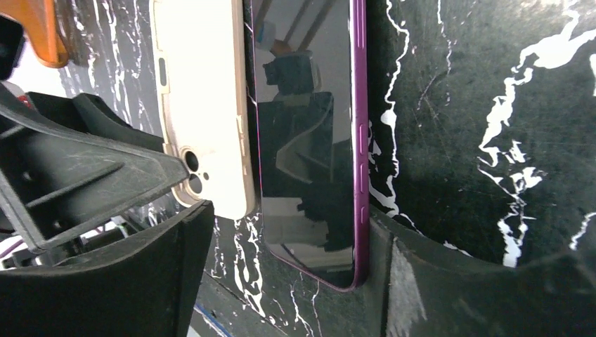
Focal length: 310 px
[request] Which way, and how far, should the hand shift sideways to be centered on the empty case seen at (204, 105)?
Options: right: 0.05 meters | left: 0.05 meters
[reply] left: 0.05 meters
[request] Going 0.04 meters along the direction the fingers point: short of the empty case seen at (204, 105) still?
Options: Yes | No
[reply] Yes
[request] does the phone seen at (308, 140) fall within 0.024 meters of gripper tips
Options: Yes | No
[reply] No
